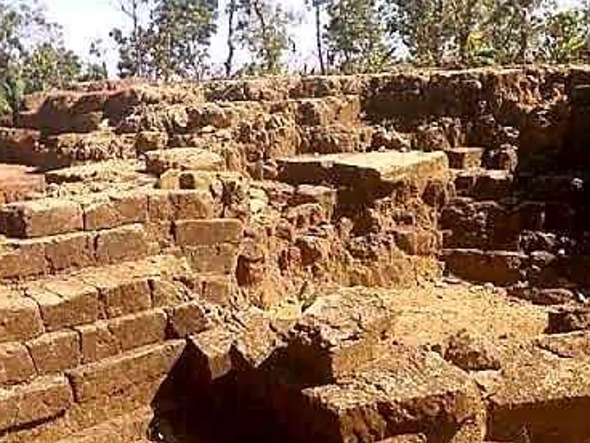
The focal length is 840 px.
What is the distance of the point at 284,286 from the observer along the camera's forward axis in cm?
803

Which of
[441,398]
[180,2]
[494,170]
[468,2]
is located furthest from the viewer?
[180,2]

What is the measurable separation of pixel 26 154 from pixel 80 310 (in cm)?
762

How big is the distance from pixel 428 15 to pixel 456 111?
11.5 m

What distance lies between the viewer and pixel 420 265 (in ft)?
28.5

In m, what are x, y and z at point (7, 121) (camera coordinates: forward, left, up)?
(14.73, 4.87, 1.68)

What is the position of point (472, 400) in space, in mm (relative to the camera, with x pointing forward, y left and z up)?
(4170, -896, -903)

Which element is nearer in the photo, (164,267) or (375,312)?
(375,312)

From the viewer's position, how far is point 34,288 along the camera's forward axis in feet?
17.1

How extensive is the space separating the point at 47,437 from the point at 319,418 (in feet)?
5.47

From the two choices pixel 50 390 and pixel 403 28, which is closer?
pixel 50 390

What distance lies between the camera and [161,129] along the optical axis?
10.2 m

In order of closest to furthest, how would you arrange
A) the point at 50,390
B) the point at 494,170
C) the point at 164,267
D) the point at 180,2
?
the point at 50,390 < the point at 164,267 < the point at 494,170 < the point at 180,2

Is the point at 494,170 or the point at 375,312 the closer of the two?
the point at 375,312

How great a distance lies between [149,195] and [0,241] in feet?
3.97

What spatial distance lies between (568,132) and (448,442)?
5597 millimetres

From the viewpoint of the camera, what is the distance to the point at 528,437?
4.49 m

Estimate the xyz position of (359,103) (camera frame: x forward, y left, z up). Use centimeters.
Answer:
(1062, -82, 147)

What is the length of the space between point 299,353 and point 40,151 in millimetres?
7989

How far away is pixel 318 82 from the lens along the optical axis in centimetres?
1112

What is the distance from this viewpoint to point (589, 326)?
5313mm

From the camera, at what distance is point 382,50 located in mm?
22310

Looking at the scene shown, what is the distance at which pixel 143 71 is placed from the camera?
95.9ft
